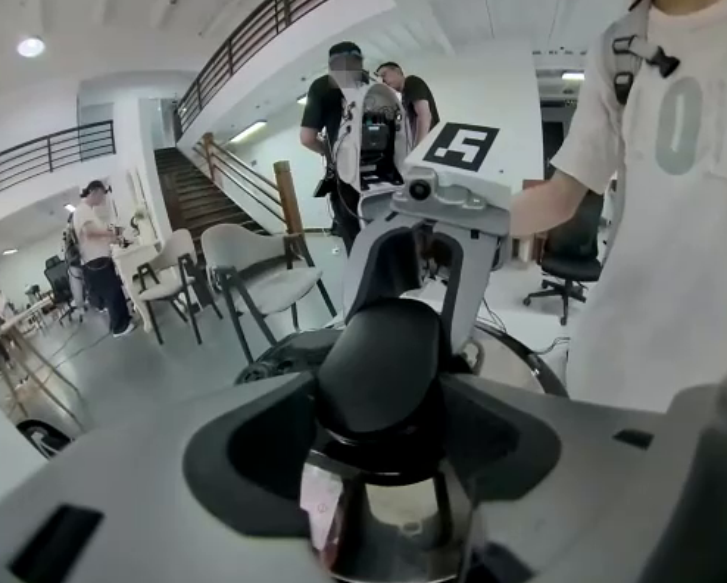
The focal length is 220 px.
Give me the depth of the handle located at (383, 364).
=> about 10.2 centimeters
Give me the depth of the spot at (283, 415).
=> about 6.8 centimeters
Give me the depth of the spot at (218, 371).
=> about 121.2 centimeters
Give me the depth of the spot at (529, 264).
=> about 223.1 centimeters
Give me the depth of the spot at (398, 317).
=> about 12.8 centimeters
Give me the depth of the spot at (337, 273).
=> about 246.1 centimeters
